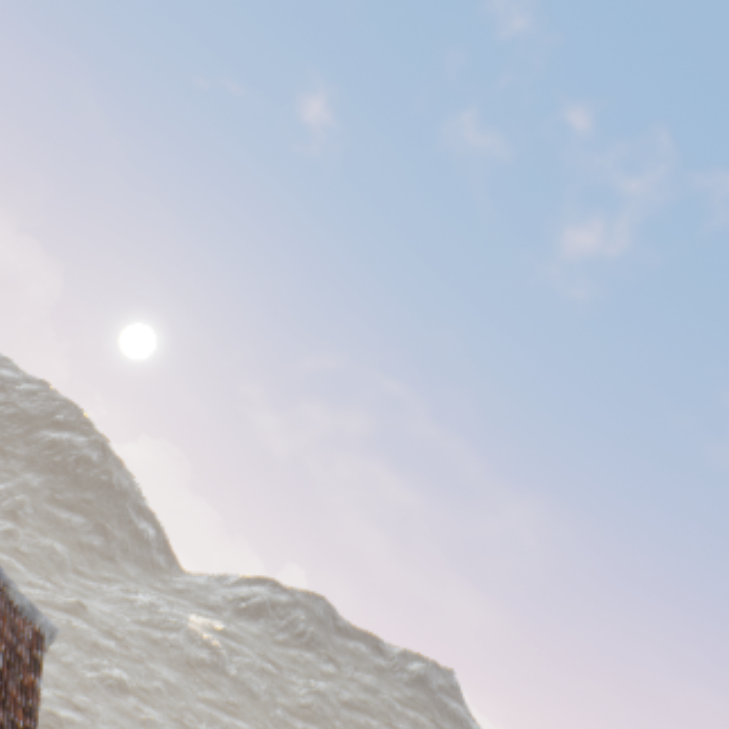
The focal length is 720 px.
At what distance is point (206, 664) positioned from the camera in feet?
253

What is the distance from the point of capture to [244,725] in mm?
69895

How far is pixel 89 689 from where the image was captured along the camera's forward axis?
180 ft

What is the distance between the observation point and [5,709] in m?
9.57

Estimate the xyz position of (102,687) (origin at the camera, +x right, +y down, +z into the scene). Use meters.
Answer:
(-21.38, 25.77, 56.67)

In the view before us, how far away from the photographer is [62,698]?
50.0 meters

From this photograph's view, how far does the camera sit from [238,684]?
77995 mm

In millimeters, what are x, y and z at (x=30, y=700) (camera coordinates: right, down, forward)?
(-5044, 4999, 10414)

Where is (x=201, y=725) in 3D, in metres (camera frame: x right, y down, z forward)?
(-14.71, 31.37, 62.96)

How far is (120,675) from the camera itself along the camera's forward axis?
2360 inches

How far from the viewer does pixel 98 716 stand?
167 ft

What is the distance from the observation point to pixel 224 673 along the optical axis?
78.3 meters
